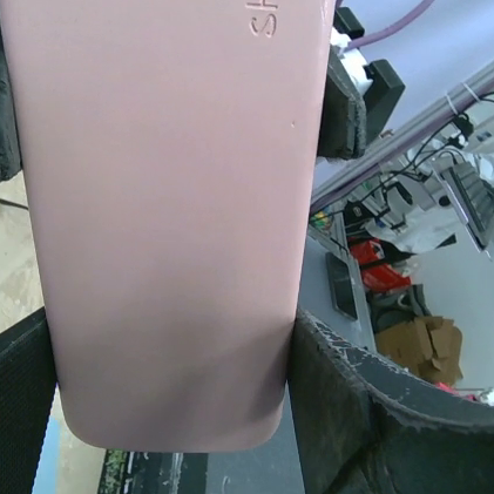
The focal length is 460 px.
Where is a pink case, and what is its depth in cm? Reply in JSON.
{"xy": [168, 70], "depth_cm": 9.2}
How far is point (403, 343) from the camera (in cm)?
260.0
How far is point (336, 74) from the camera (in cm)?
10.5
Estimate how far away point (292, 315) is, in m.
0.121
